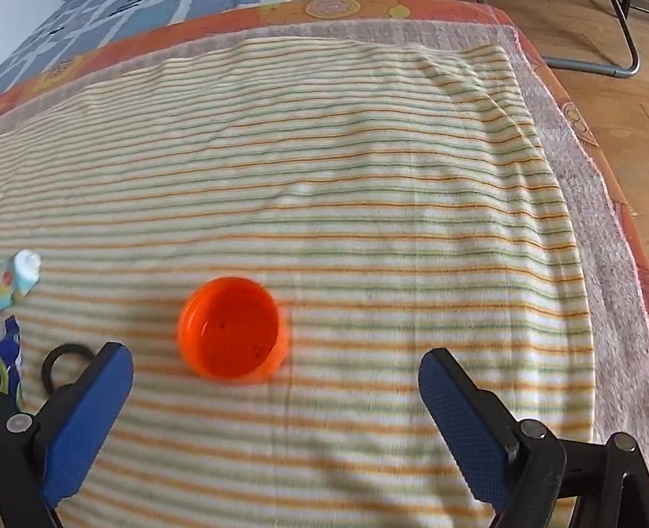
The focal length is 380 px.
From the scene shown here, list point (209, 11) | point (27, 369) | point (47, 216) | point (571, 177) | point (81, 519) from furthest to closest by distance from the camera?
point (209, 11) → point (47, 216) → point (571, 177) → point (27, 369) → point (81, 519)

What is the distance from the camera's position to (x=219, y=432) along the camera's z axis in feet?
0.495

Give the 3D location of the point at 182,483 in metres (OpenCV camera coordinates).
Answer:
(-0.060, 0.100, 0.140)

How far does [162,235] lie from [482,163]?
0.632ft

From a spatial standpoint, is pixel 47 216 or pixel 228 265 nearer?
pixel 228 265

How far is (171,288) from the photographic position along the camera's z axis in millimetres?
186

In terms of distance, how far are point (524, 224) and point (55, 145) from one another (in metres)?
0.373

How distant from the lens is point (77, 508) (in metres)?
0.131

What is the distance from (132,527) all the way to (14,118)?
0.452m

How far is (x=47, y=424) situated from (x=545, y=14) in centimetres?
140.2

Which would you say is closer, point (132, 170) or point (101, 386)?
point (101, 386)

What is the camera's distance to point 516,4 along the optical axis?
0.897 m

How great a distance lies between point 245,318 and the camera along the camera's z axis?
161 mm

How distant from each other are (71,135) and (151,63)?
4.22 inches

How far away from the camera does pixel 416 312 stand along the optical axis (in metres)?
0.169

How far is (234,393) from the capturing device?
6.27 inches

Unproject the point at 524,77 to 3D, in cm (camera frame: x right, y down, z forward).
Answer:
(16.7, -14.4, 24.4)

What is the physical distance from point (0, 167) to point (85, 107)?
12.0 centimetres

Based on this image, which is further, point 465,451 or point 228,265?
point 228,265

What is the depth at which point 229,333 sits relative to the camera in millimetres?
160

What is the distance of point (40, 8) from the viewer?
0.767 m

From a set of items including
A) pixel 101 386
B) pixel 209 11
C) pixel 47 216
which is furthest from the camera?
pixel 209 11

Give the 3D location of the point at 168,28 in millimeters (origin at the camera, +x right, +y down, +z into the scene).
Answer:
(-187, -296, 373)
